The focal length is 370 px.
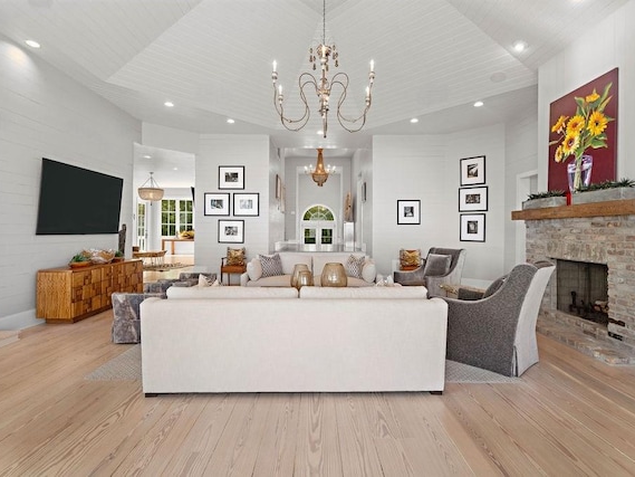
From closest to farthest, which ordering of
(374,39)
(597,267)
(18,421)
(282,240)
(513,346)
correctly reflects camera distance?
(18,421) < (513,346) < (597,267) < (374,39) < (282,240)

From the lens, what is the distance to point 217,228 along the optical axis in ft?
27.1

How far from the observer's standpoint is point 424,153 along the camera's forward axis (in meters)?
8.30

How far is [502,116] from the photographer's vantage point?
7.08 metres

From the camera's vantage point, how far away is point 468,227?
7.99 metres

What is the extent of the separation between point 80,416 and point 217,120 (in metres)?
5.89

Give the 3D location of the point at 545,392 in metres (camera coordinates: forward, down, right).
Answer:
(2.85, 1.18, 1.75)

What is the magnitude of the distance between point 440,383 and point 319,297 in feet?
3.60

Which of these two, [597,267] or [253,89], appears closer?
[597,267]

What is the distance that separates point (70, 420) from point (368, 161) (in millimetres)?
7894

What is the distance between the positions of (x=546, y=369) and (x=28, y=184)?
6214mm

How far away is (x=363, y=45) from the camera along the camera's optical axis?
5931mm

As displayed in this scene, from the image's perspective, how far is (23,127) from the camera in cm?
460

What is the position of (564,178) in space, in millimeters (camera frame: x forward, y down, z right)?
(4642, -754, 3080)

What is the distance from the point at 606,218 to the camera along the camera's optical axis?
152 inches

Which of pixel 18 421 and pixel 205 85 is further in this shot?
pixel 205 85

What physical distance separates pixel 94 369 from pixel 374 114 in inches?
246

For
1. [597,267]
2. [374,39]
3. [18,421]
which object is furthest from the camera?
[374,39]

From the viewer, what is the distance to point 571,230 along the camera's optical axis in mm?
4372

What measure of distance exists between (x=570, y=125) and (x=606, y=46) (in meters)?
0.86

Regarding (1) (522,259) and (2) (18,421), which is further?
(1) (522,259)

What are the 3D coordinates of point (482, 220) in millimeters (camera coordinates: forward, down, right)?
(7770, -375, 3458)

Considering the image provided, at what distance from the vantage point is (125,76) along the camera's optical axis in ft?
18.0
